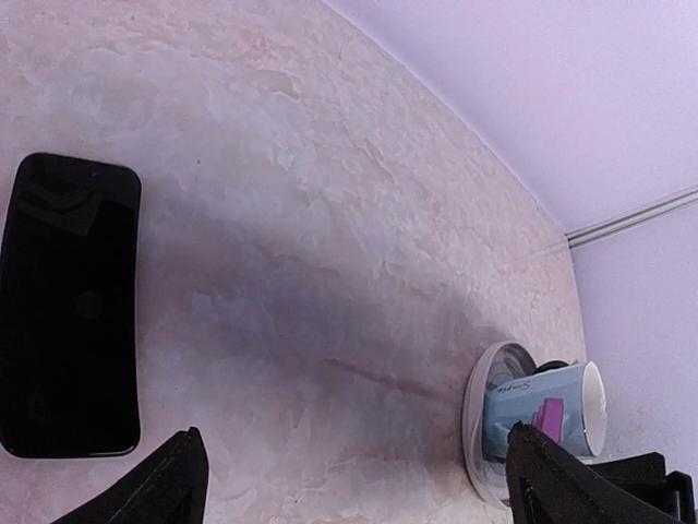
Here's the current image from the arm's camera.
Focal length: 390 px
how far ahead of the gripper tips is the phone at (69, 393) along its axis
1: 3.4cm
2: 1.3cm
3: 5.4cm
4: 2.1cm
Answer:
1: 3.4cm
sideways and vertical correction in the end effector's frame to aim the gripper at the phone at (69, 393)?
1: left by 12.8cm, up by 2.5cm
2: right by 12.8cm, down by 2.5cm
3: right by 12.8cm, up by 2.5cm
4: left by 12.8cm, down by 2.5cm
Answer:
4: left by 12.8cm, down by 2.5cm
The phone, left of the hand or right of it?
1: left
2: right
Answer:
1: left
